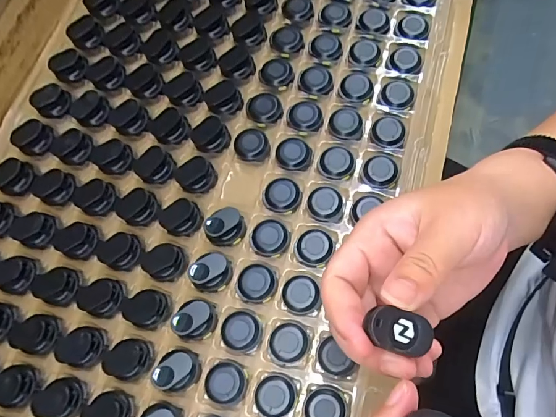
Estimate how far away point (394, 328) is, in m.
0.158
